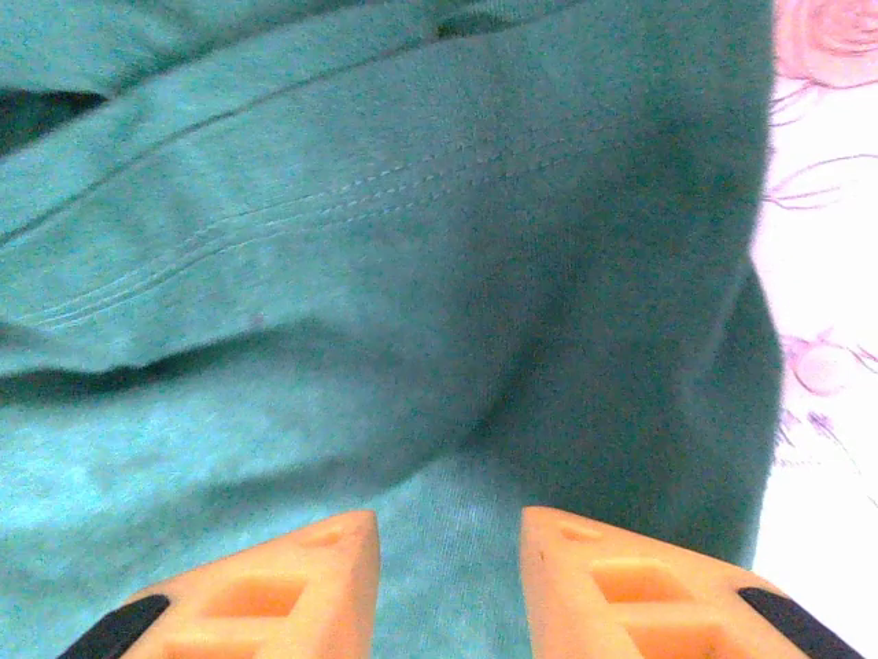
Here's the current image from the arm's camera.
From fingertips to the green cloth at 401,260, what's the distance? 4.9 cm
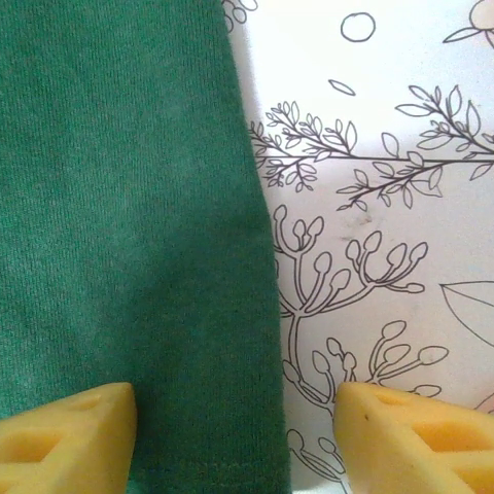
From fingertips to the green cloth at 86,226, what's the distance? 5.3 cm
